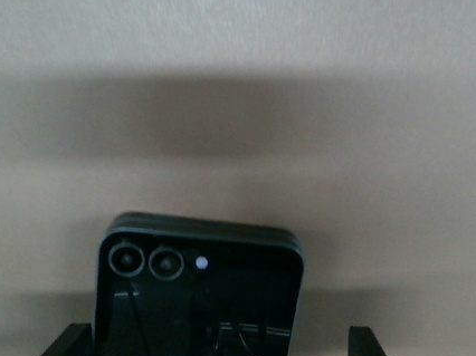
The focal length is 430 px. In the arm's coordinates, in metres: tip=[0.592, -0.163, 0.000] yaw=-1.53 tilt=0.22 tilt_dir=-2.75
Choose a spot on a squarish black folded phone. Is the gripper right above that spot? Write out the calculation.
Squarish black folded phone: at (196, 334)
Where the gripper would land: (222, 334)
Gap right in the image ≈ -0.010 m
Gap up in the image ≈ 0.009 m
Image right, in the arm's axes = (cos(yaw), sin(yaw)) = (cos(-1.53), sin(-1.53)) = (0.041, -0.999)
Image up, in the arm's axes = (-sin(yaw), cos(yaw)) = (0.999, 0.041)
Move = gap right × image right + gap up × image up = -0.010 × (0.041, -0.999) + 0.009 × (0.999, 0.041) = (0.009, 0.010) m
Target = tip + move = (0.592, -0.163) + (0.009, 0.010) = (0.601, -0.153) m
Distance to move = √(0.009² + 0.010²) = 0.013 m
Lined up (within 0.02 m)? 0.013 < 0.02, so yes
